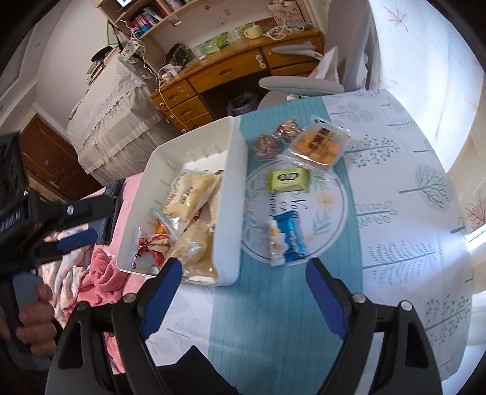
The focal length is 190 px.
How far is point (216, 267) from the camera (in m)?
0.217
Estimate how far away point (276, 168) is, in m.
0.350
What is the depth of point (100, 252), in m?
0.627
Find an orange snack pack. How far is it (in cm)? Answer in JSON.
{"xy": [318, 143], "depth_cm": 28.2}
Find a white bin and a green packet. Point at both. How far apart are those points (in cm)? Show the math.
White bin: at (231, 194), depth ≈ 28.6 cm
Green packet: at (288, 181), depth ≈ 30.7 cm
Difference across the image ≈ 9.8 cm
Depth difference = 30.7 - 28.6 = 2.1 cm
Total distance = √(difference across the image² + depth difference²) = √(9.8² + 2.1²) = 10.0 cm
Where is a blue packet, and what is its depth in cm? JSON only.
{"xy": [286, 240], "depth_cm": 26.0}
